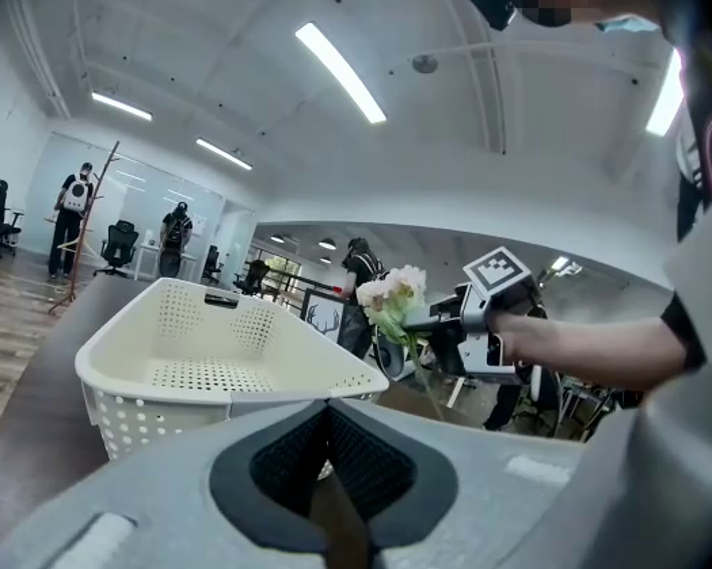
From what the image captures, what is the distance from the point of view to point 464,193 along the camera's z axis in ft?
8.342

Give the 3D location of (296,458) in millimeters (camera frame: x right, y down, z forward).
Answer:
(-24, 74, 68)

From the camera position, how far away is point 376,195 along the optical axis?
10.624ft

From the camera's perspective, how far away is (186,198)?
3331 millimetres

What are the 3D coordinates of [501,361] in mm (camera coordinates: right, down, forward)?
(167, 84, 203)

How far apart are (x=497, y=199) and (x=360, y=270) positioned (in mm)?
2131

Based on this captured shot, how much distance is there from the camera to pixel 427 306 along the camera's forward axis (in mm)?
301

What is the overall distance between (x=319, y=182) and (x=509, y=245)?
139.61 inches

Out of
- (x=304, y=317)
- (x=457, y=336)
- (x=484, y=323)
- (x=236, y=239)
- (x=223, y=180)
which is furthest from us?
(x=236, y=239)

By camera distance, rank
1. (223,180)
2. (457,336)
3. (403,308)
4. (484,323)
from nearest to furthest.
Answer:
(484,323) < (457,336) < (403,308) < (223,180)

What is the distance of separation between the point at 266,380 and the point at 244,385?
5.3 centimetres

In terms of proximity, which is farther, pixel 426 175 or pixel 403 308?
pixel 426 175

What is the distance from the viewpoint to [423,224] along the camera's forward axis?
276.9 cm

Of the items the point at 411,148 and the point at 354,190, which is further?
the point at 354,190

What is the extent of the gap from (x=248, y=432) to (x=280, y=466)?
18 mm

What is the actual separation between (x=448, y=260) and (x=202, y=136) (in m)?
5.837

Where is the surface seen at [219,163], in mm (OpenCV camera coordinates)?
(-2990, -2826, 3685)

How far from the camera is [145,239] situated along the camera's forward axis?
275.7 centimetres

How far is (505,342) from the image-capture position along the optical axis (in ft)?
0.703

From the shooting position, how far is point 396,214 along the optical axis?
3.011 meters

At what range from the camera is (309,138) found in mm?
3426

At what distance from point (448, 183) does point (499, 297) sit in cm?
302.9

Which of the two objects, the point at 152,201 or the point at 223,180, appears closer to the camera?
the point at 152,201
